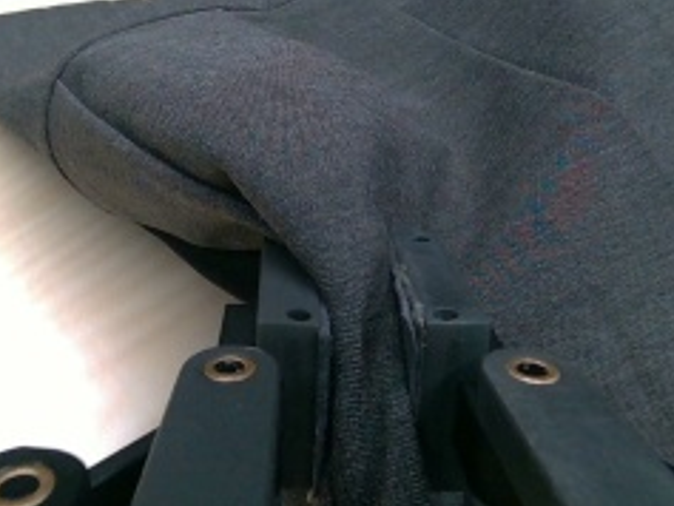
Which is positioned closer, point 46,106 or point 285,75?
point 285,75

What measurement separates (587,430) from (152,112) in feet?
0.32

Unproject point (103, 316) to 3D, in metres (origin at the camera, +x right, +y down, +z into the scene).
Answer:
(-0.080, 0.022, 0.205)

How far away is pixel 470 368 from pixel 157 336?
0.14 metres

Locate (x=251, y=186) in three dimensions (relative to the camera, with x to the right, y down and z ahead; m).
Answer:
(-0.014, -0.011, 0.097)

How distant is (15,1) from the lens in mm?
299

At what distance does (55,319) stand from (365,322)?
150 millimetres

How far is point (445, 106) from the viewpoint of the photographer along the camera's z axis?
0.18 m

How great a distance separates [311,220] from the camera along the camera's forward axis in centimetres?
9.3

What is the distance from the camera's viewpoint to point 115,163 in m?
0.13

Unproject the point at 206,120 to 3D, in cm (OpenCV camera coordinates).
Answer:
(-2.4, -2.4, 11.0)

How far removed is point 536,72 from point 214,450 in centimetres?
15.7

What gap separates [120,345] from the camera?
0.20 meters

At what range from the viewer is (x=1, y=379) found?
0.614 feet

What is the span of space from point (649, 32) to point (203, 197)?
0.15 meters

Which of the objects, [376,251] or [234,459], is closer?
[234,459]

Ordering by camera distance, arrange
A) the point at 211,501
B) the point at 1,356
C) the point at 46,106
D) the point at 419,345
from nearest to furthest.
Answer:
the point at 211,501, the point at 419,345, the point at 46,106, the point at 1,356

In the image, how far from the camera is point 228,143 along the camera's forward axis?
10.3 cm

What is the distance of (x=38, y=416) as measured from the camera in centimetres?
18.2

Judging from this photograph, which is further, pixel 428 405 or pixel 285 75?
pixel 285 75

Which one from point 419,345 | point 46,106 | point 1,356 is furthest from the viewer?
point 1,356

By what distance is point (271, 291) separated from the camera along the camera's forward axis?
8.6 cm

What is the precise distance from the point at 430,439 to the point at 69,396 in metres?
0.14
